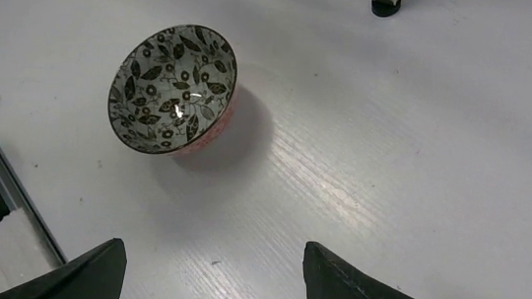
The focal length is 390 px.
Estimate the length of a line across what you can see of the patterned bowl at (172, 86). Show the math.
True size ≈ 11.8 cm
Edge pixels: (134, 150), (211, 30)
Size in the image = √((211 − 134)² + (150 − 30)²) = 143 px
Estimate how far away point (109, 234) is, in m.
0.363
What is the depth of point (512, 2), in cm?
28.7
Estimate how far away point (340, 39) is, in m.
0.331
